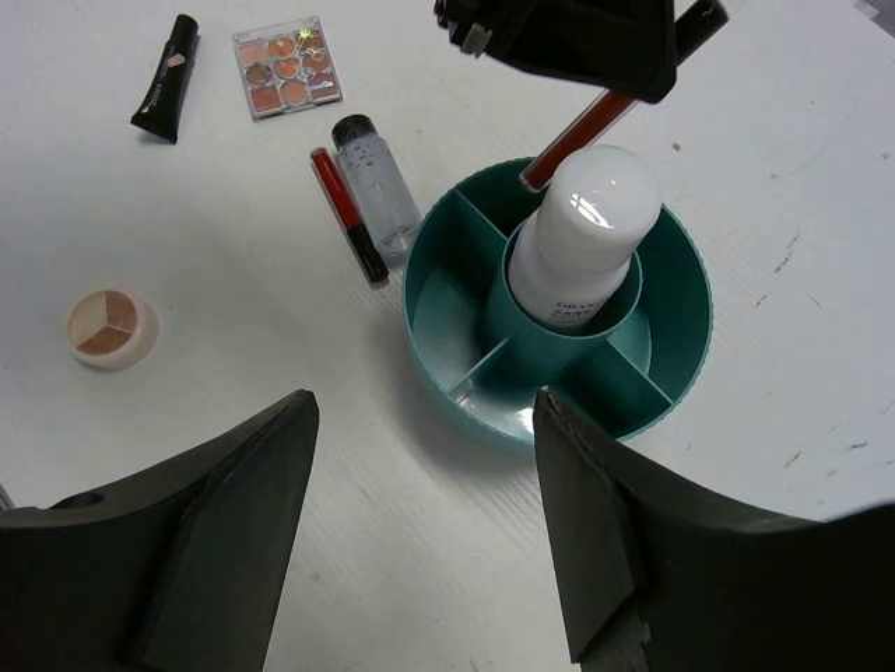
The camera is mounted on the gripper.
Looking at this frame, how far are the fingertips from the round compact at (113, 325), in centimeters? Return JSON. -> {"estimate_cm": 26.4}
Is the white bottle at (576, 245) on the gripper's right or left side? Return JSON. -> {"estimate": "right"}
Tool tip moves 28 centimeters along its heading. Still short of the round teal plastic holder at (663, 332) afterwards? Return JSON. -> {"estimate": false}
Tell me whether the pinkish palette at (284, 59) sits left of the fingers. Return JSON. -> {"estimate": true}
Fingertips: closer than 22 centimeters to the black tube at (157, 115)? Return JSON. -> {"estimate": false}
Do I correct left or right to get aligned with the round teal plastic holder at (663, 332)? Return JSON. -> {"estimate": "right"}
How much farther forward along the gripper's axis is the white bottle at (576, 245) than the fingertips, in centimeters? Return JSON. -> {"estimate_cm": 5.7}
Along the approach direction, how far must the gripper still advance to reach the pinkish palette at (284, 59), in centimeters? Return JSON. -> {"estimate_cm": 33.2}
